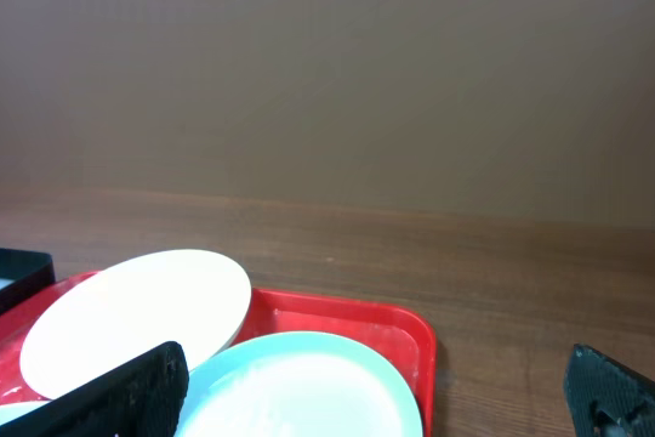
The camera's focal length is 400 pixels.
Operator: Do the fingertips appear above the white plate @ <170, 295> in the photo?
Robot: No
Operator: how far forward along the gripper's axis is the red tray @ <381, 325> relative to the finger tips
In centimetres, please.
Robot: About 23 cm
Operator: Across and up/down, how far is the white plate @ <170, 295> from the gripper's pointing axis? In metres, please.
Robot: 0.21 m to the left / 0.17 m down
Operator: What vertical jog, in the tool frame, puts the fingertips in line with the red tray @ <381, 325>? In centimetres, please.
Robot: 18 cm down
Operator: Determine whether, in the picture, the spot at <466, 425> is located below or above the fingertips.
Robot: Below
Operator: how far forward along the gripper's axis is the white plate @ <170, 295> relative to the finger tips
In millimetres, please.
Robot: About 262 mm
